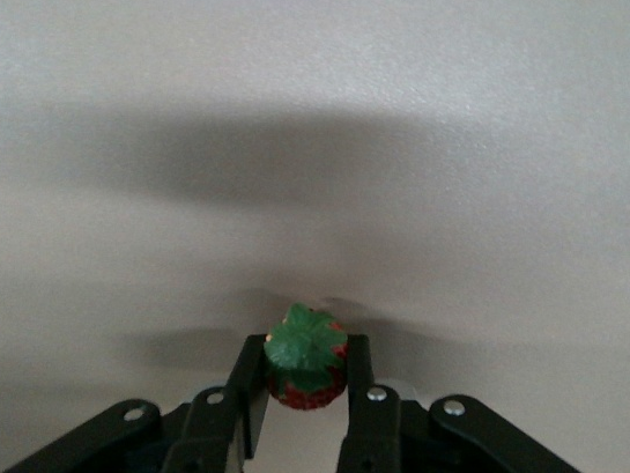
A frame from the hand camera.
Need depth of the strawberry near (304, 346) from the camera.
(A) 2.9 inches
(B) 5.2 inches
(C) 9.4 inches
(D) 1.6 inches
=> B
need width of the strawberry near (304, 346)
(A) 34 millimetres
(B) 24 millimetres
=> B
